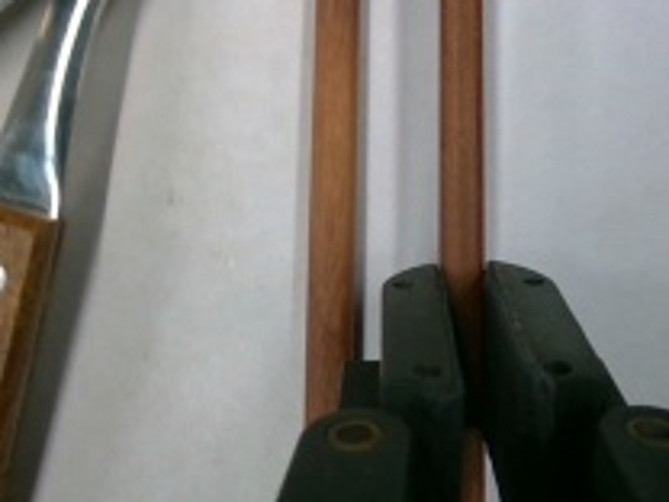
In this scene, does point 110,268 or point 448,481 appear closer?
point 448,481

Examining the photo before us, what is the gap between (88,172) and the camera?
0.121m

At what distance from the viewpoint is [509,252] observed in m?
0.114

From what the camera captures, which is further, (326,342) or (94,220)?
(94,220)

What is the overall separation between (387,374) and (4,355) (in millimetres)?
66

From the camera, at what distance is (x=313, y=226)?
0.342 ft

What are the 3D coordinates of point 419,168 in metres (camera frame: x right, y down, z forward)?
(0.014, -0.014, 0.115)

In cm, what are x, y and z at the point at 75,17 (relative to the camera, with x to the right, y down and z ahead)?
(-4.0, -3.7, 11.5)

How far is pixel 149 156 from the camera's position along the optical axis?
12.0 centimetres

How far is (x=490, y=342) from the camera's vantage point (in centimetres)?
9.0

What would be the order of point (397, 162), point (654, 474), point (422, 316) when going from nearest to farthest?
1. point (654, 474)
2. point (422, 316)
3. point (397, 162)

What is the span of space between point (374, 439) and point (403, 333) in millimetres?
19

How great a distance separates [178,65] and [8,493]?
77 millimetres

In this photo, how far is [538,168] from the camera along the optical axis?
114mm

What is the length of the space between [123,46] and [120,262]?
1.40 inches

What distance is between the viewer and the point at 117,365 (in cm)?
12.1

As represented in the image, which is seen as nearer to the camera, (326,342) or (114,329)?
(326,342)

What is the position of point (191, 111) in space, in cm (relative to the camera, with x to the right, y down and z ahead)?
(-2.3, -2.3, 11.9)

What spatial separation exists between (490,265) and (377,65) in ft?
0.131

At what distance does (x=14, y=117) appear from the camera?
11.3 centimetres

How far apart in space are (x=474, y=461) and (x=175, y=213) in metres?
0.063

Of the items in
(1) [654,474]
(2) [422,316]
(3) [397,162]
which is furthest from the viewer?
(3) [397,162]

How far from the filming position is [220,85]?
4.67 inches
